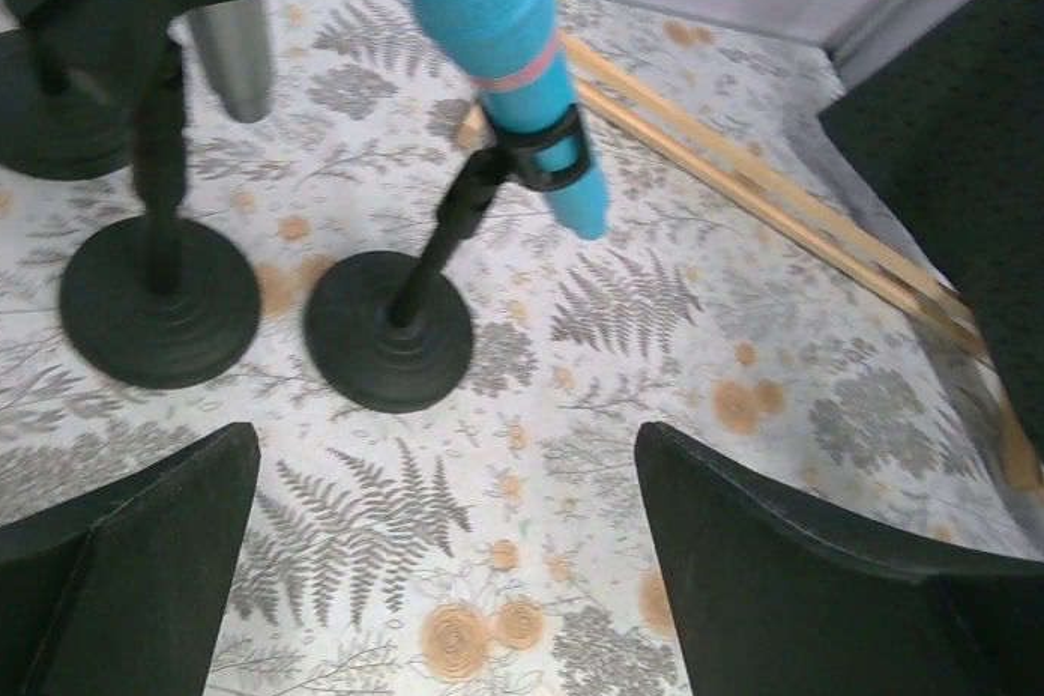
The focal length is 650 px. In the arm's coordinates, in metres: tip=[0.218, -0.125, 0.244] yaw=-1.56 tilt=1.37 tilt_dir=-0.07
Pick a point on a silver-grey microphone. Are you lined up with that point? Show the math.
Silver-grey microphone: pixel (230, 24)
Going straight down, the gripper lands at: (298, 571)
Offset right in the picture ≈ -0.072 m
Offset up in the picture ≈ 0.160 m
Picture right, in the arm's axes = (cos(yaw), sin(yaw)) = (cos(-1.56), sin(-1.56)) = (0.011, -1.000)
Picture up, in the arm's axes = (-sin(yaw), cos(yaw)) = (1.000, 0.011)
Move = offset right × picture right + offset up × picture up = -0.072 × (0.011, -1.000) + 0.160 × (1.000, 0.011) = (0.159, 0.074) m
Goal = tip + move = (0.218, -0.125) + (0.159, 0.074) = (0.377, -0.051) m
Distance to move = √(0.159² + 0.074²) = 0.175 m
Lined up (within 0.02 m)? 0.175 ≥ 0.02, so no
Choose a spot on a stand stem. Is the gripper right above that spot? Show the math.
Stand stem: pixel (159, 166)
Going straight down, the gripper lands at: (298, 571)
Offset right in the picture ≈ -0.093 m
Offset up in the picture ≈ 0.137 m
Picture right, in the arm's axes = (cos(yaw), sin(yaw)) = (cos(-1.56), sin(-1.56)) = (0.011, -1.000)
Picture up, in the arm's axes = (-sin(yaw), cos(yaw)) = (1.000, 0.011)
Move = offset right × picture right + offset up × picture up = -0.093 × (0.011, -1.000) + 0.137 × (1.000, 0.011) = (0.136, 0.095) m
Goal = tip + move = (0.218, -0.125) + (0.136, 0.095) = (0.354, -0.030) m
Distance to move = √(0.136² + 0.095²) = 0.166 m
Lined up (within 0.02 m)? 0.166 ≥ 0.02, so no
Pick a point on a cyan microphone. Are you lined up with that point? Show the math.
Cyan microphone: pixel (487, 17)
Going straight down, the gripper lands at: (298, 571)
Offset right in the picture ≈ 0.002 m
Offset up in the picture ≈ 0.120 m
Picture right, in the arm's axes = (cos(yaw), sin(yaw)) = (cos(-1.56), sin(-1.56)) = (0.011, -1.000)
Picture up, in the arm's axes = (-sin(yaw), cos(yaw)) = (1.000, 0.011)
Move = offset right × picture right + offset up × picture up = 0.002 × (0.011, -1.000) + 0.120 × (1.000, 0.011) = (0.120, -0.001) m
Goal = tip + move = (0.218, -0.125) + (0.120, -0.001) = (0.338, -0.126) m
Distance to move = √(0.120² + (-0.001)²) = 0.120 m
Lined up (within 0.02 m)? 0.120 ≥ 0.02, so no
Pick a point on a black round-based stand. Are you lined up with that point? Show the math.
Black round-based stand: pixel (35, 122)
Going straight down, the gripper lands at: (298, 571)
Offset right in the picture ≈ -0.187 m
Offset up in the picture ≈ 0.243 m
Picture right, in the arm's axes = (cos(yaw), sin(yaw)) = (cos(-1.56), sin(-1.56)) = (0.011, -1.000)
Picture up, in the arm's axes = (-sin(yaw), cos(yaw)) = (1.000, 0.011)
Move = offset right × picture right + offset up × picture up = -0.187 × (0.011, -1.000) + 0.243 × (1.000, 0.011) = (0.241, 0.190) m
Goal = tip + move = (0.218, -0.125) + (0.241, 0.190) = (0.459, 0.065) m
Distance to move = √(0.241² + 0.190²) = 0.307 m
Lined up (within 0.02 m)? 0.307 ≥ 0.02, so no
